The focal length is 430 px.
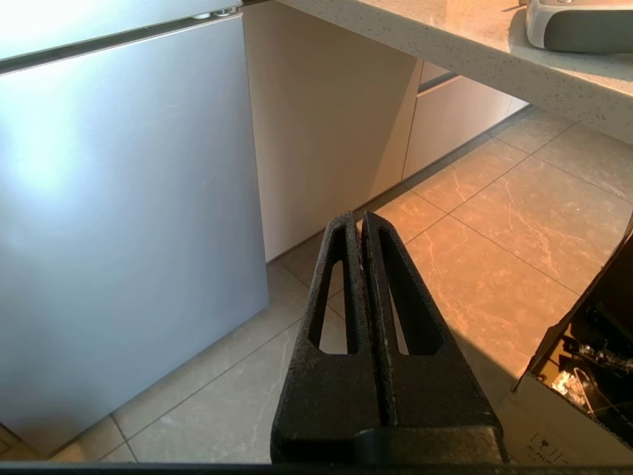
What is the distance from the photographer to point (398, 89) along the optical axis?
1159 millimetres

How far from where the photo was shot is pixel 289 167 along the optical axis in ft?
3.383

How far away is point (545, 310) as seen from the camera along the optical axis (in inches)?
47.01

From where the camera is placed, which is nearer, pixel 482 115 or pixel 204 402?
pixel 204 402

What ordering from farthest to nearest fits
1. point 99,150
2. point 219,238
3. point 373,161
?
point 373,161, point 219,238, point 99,150

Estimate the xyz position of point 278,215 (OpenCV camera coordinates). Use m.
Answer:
(-0.099, -0.059, 1.107)

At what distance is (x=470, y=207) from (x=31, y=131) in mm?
1309

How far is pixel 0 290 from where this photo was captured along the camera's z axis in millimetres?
639

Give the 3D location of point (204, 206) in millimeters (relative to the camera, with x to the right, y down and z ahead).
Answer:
(-216, -60, 820)

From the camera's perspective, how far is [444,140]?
4.904ft

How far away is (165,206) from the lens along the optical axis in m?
0.758

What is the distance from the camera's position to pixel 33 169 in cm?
58.0

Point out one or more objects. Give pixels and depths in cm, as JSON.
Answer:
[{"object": "lowest fridge door", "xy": [71, 217], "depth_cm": 65.2}]

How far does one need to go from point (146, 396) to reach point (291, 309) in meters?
0.416

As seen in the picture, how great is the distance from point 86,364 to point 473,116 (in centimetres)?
142.3

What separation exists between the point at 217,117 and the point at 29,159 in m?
0.288

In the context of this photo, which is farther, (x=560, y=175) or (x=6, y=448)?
(x=560, y=175)

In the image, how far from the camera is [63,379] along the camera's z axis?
2.694 feet
